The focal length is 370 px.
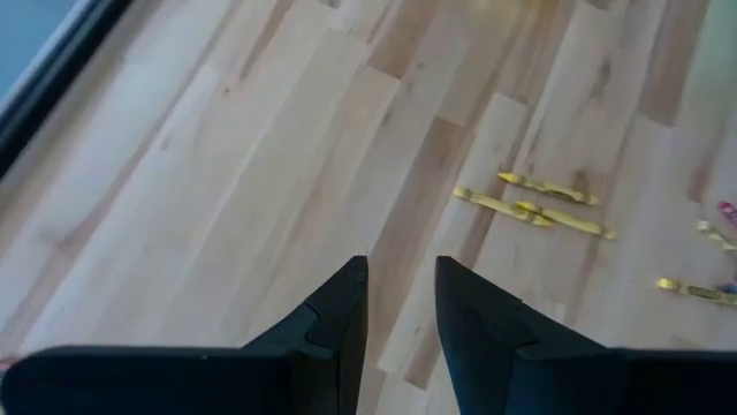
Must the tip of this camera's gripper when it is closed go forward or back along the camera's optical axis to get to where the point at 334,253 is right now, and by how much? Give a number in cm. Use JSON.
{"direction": "forward", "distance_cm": 21.4}

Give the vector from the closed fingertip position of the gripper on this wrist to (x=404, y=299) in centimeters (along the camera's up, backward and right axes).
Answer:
(-5.6, -20.9, 1.9)

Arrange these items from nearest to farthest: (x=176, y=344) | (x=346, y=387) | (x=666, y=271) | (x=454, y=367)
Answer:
1. (x=346, y=387)
2. (x=454, y=367)
3. (x=176, y=344)
4. (x=666, y=271)

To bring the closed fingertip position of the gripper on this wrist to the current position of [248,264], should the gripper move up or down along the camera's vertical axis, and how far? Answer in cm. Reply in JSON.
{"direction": "down", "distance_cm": 2.7}

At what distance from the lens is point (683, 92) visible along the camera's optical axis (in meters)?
0.38

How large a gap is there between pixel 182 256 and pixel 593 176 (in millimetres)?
380

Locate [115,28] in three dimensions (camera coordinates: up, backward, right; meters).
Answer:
(0.177, -0.358, -0.248)

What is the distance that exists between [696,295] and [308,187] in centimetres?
36.1

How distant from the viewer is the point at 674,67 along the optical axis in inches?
15.03

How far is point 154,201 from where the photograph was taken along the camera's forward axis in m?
0.33

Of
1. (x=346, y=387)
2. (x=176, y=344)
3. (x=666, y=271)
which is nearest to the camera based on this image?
(x=346, y=387)

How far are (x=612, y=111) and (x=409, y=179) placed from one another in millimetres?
218

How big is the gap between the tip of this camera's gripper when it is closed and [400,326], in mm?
219

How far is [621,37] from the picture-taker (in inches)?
15.21

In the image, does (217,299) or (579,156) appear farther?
(579,156)

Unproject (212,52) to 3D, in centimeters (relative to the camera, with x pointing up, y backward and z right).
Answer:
(15.3, -35.9, -15.3)

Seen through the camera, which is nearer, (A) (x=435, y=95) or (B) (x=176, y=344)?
(B) (x=176, y=344)

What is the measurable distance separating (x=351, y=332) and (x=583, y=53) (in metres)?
0.43

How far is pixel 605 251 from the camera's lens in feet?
1.10

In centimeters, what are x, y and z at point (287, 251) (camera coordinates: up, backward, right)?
(-3.6, -32.2, -7.2)

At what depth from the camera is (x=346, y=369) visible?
0.06 meters

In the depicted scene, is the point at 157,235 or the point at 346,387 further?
the point at 157,235

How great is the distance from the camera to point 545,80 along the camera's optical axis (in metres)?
0.37

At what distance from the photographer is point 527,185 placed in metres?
0.35

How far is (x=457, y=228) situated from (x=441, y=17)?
0.719 feet

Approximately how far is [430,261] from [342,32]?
0.24 metres

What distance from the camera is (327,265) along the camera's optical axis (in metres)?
0.32
